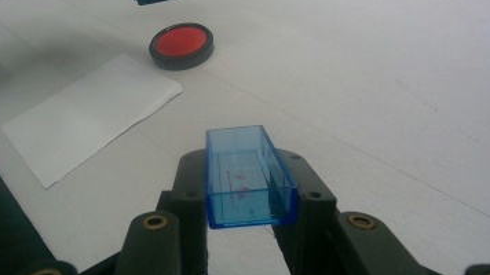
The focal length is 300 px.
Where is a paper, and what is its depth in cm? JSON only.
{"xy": [66, 128], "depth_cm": 27.6}
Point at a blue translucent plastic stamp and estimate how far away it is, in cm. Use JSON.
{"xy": [251, 191], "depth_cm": 8.1}
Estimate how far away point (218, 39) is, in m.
0.330
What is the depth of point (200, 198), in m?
0.077
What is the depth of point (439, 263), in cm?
16.6
